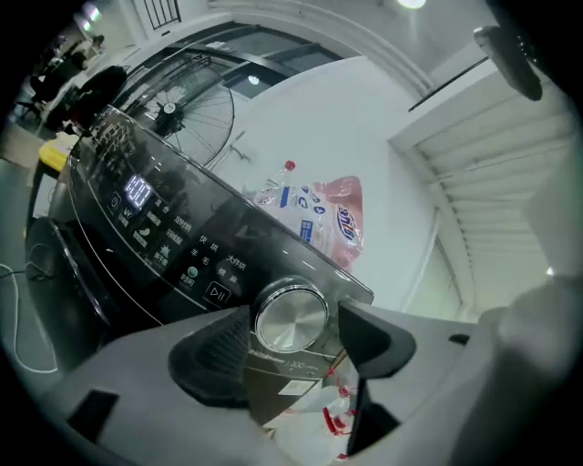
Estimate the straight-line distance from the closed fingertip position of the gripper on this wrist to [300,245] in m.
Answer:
0.045

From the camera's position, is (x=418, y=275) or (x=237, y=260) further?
(x=418, y=275)

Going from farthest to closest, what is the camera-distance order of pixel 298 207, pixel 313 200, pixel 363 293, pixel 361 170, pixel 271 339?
pixel 361 170 > pixel 313 200 > pixel 298 207 > pixel 363 293 > pixel 271 339

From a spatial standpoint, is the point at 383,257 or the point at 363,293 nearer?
the point at 363,293

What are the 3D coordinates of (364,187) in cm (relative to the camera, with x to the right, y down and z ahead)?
(58.8, -38.7, 102.3)

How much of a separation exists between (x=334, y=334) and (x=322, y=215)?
17.9 cm

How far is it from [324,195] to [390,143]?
155.4 cm

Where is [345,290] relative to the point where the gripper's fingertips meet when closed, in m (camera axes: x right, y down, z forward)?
(0.046, 0.004, 0.020)

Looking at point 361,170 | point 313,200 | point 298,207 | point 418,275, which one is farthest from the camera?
point 418,275

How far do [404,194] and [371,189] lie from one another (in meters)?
0.474

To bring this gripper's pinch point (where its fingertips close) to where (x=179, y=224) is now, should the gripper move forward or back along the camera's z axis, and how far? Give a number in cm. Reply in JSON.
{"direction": "back", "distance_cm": 2.2}

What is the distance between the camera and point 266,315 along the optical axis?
0.295ft

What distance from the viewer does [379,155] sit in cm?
107.3

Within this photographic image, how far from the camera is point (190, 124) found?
0.657m

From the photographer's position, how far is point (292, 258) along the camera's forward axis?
0.368 ft

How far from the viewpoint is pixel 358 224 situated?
262mm

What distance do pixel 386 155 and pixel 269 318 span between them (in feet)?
5.322

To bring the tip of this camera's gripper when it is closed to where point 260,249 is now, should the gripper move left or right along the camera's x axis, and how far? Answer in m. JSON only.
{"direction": "left", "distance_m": 0.034}

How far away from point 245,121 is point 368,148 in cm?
106.5

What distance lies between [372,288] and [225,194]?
128.9 centimetres

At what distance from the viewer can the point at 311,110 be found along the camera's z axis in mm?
929

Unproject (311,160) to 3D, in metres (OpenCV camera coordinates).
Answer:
(0.130, -0.541, 0.923)

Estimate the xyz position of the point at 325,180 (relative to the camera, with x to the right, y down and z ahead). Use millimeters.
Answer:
(236, -395, 945)

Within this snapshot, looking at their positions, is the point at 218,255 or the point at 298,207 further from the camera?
the point at 298,207

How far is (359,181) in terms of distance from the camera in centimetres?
26.0

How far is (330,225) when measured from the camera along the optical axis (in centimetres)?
23.4

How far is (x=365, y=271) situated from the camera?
1.023 m
